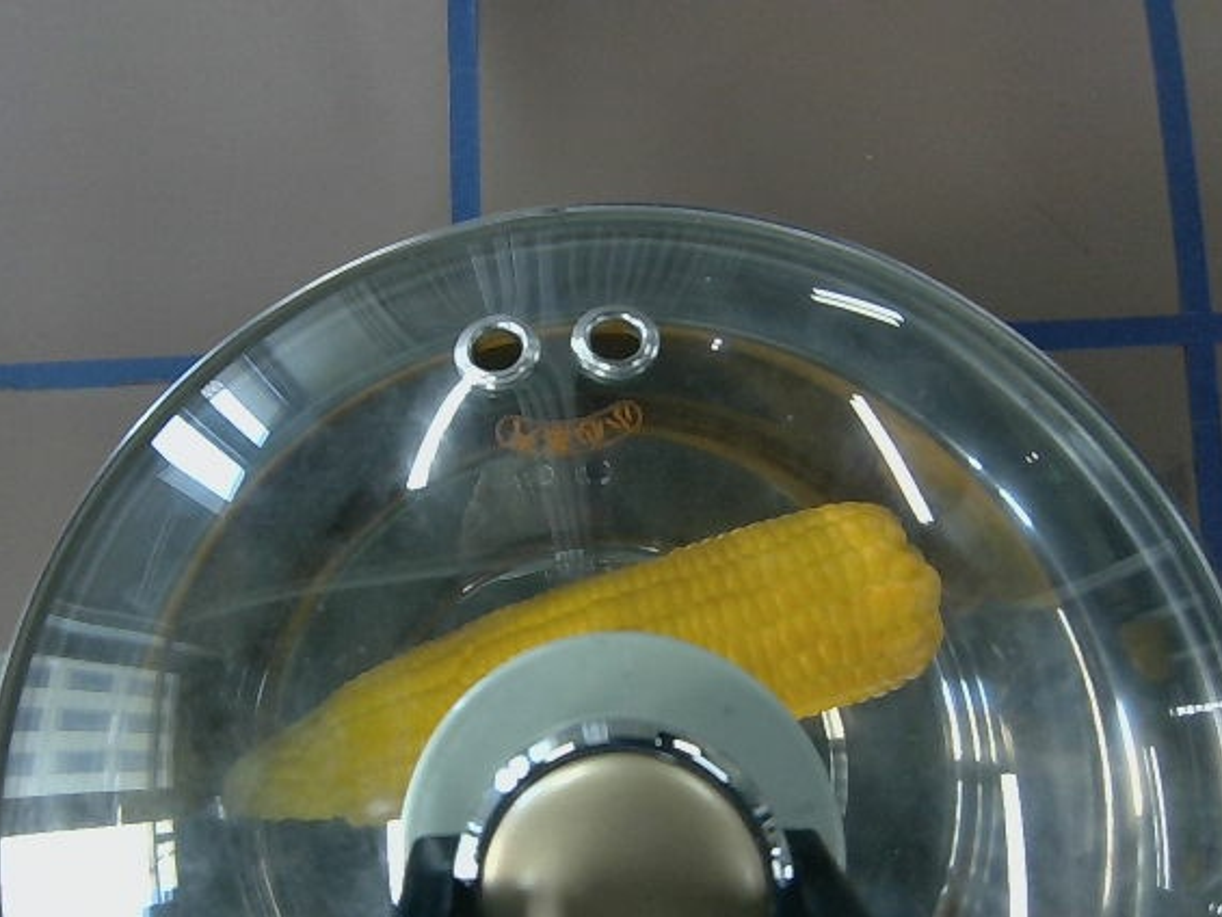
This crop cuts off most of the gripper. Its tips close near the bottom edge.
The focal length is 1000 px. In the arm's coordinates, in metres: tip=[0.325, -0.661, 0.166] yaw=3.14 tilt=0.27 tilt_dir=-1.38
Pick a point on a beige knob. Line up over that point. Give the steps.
Beige knob: pixel (619, 874)
Going straight down, the gripper lands at: (615, 888)
Offset right in the picture ≈ 0.000 m
Offset up in the picture ≈ 0.007 m
Picture right, in the arm's axes = (cos(yaw), sin(yaw)) = (cos(3.14), sin(3.14)) = (-1.000, 0.002)
Picture up, in the arm's axes = (-sin(yaw), cos(yaw)) = (-0.002, -1.000)
Move = offset right × picture right + offset up × picture up = 0.000 × (-1.000, 0.002) + 0.007 × (-0.002, -1.000) = (0.000, -0.007) m
Goal = tip + move = (0.325, -0.661) + (0.000, -0.007) = (0.325, -0.668) m
Length of the move = √(0.000² + (-0.007)²) = 0.007 m
Lined up to begin with (within 0.02 m)? 0.007 < 0.02, so yes
